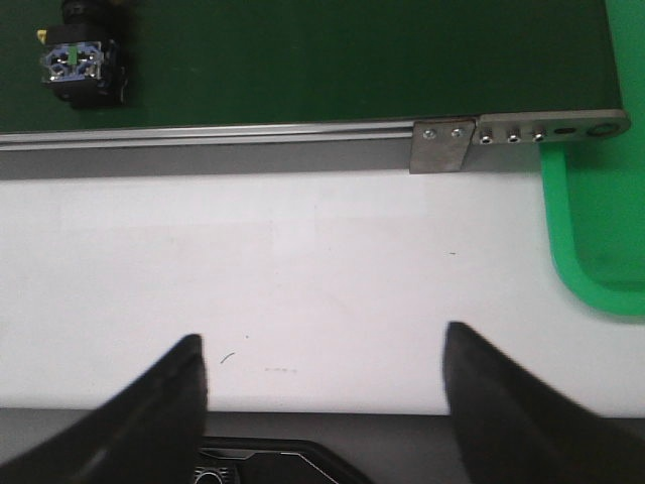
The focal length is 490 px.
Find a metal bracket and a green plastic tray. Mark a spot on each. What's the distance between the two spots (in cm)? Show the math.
Metal bracket: at (439, 141), depth: about 28.6 cm
Green plastic tray: at (595, 180), depth: about 31.3 cm
Difference across the image: about 10.5 cm
Depth difference = 31.3 - 28.6 = 2.7 cm
Distance = sqrt(difference across the image^2 + depth difference^2) = sqrt(10.5^2 + 2.7^2) = 10.8 cm
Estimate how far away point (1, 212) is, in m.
0.36
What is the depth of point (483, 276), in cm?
30.9
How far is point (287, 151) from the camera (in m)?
0.35
